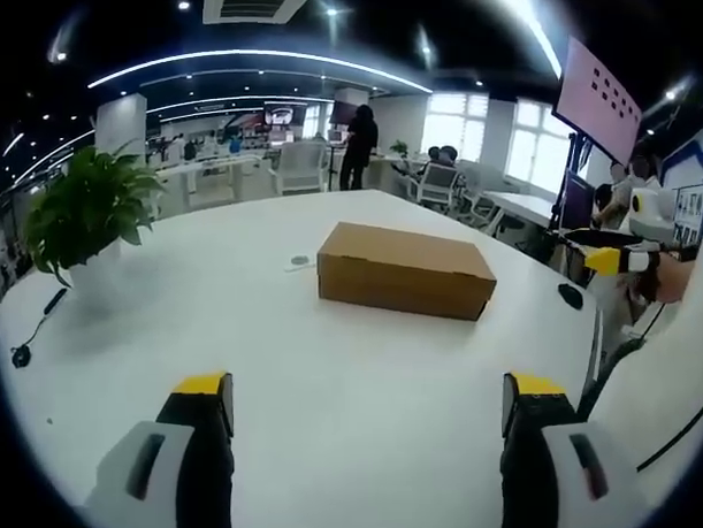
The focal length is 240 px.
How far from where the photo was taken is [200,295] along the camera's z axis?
0.436 meters

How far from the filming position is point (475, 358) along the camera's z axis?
32.7cm

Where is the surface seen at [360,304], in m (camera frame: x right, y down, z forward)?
(0.017, 0.075, 0.448)

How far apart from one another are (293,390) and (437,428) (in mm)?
185

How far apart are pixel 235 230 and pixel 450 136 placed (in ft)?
18.364

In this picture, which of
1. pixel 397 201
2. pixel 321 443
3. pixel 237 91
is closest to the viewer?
pixel 321 443

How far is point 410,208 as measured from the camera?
1.138 metres

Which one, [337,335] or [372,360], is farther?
[337,335]

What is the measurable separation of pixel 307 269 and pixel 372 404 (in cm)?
35.4

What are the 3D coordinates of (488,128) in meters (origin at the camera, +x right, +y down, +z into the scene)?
(2.840, -2.908, 3.946)

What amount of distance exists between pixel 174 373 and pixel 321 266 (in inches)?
12.30

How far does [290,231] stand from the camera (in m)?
0.767

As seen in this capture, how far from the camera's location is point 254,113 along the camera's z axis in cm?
473.8

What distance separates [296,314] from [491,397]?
1.122ft

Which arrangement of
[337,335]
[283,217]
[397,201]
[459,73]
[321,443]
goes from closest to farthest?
1. [321,443]
2. [337,335]
3. [283,217]
4. [397,201]
5. [459,73]

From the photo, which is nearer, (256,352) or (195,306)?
(256,352)

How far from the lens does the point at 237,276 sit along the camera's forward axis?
20.08 inches

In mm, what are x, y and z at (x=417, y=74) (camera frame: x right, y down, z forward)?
(1267, -3881, 3691)

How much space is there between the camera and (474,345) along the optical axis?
0.352 meters

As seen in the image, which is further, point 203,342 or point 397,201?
point 397,201

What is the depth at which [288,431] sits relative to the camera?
0.724ft

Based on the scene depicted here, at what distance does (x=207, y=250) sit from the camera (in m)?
0.622

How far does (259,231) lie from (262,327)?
1.542ft
